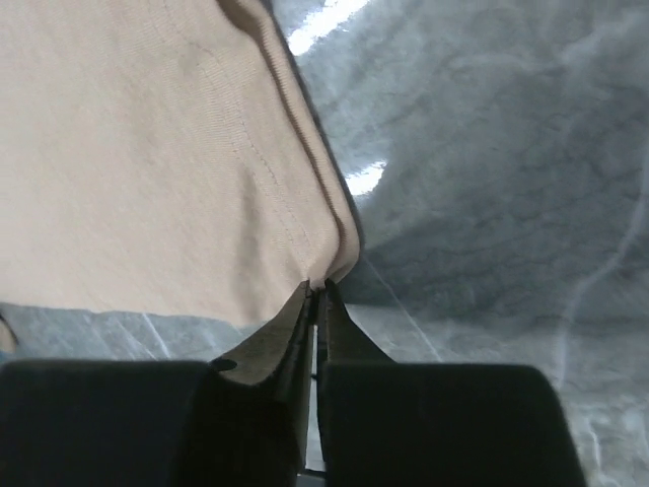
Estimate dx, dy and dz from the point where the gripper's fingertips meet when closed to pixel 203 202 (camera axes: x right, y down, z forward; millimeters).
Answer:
(-44, -33, 3)

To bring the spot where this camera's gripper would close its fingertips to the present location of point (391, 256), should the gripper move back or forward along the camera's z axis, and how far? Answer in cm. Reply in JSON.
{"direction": "back", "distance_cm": 2.1}

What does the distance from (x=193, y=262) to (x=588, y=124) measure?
15.5 cm

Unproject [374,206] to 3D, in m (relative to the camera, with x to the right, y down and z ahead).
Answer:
(0.012, -0.011, 0.120)

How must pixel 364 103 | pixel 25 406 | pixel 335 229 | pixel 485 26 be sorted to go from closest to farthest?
pixel 25 406 < pixel 485 26 < pixel 364 103 < pixel 335 229

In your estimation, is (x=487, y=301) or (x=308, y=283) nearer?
(x=487, y=301)

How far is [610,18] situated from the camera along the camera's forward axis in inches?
2.86

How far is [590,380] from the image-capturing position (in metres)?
0.121

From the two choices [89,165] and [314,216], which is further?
[89,165]

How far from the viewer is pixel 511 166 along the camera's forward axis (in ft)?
0.313

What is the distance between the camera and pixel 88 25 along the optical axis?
128 millimetres

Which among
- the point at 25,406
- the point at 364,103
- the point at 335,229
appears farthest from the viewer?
the point at 335,229

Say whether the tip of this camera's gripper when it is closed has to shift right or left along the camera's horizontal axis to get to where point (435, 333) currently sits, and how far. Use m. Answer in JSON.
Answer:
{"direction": "right", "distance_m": 0.041}

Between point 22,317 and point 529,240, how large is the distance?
426 mm

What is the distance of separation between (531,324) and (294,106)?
95 mm

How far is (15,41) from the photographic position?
14.7 centimetres

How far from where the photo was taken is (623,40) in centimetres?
7.4

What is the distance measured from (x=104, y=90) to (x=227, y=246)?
7.1 cm

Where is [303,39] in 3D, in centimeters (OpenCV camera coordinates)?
(-0.7, -5.1, 10.0)

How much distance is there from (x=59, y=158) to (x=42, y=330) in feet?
0.828

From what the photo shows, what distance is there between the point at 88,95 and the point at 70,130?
0.088 ft

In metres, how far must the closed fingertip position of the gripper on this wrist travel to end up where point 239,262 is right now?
0.037

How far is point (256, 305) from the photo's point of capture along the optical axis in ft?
0.580

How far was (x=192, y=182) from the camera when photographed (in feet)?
0.485

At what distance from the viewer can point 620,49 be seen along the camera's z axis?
0.244ft

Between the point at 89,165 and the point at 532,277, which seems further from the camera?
the point at 89,165

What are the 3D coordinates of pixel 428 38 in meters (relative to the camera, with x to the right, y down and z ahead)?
(0.021, -0.045, 0.088)
